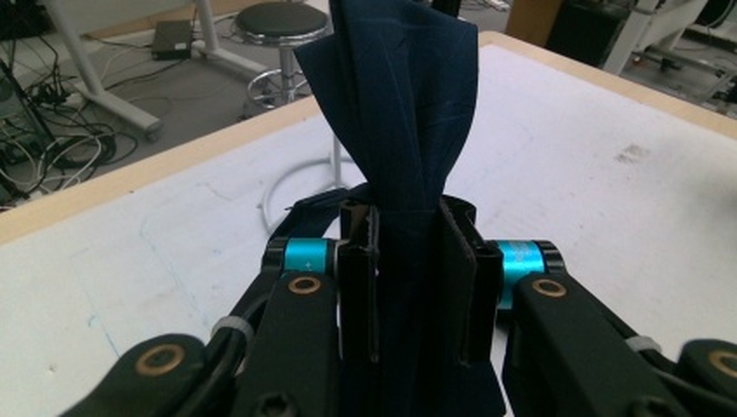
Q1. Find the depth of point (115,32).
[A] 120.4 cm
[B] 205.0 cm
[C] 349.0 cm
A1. B

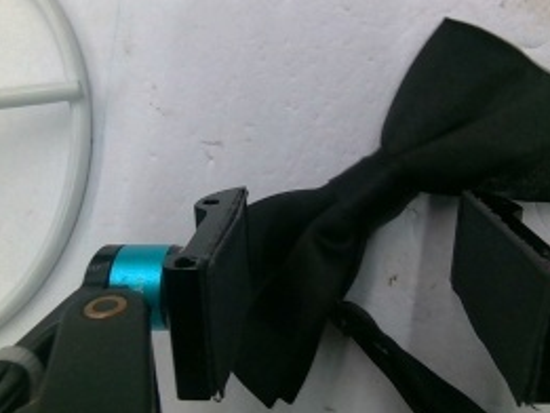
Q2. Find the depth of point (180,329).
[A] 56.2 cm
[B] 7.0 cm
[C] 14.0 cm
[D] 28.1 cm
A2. B

